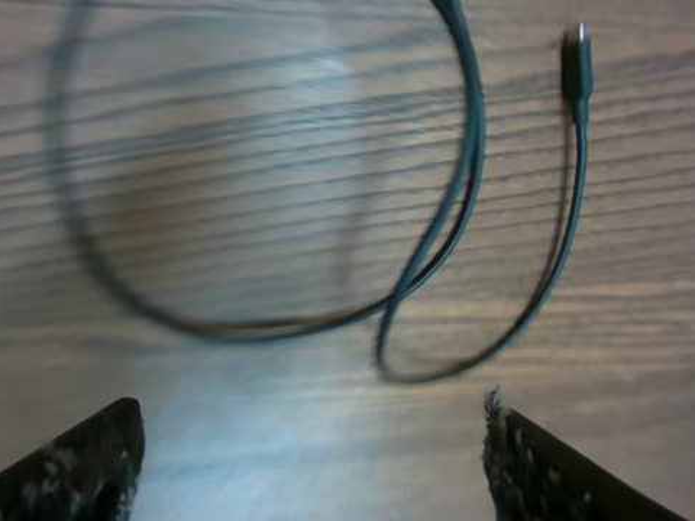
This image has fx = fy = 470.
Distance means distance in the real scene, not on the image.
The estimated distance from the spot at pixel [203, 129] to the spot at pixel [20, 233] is eight centimetres.
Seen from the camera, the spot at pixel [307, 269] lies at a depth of twenty centimetres.
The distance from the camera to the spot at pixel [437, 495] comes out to twenty-five centimetres.
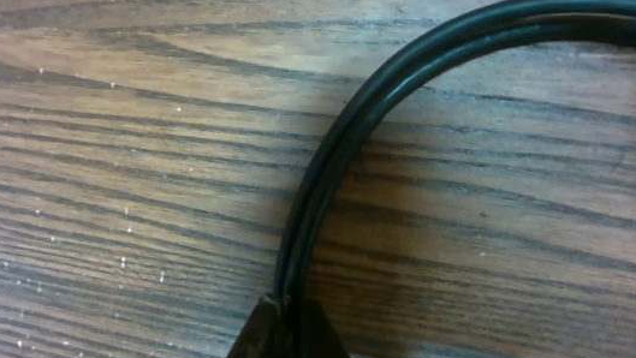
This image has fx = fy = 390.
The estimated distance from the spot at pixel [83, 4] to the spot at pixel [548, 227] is fourteen centimetres.
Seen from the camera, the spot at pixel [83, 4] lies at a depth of eleven centimetres.
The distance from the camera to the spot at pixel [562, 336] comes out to nine centimetres.
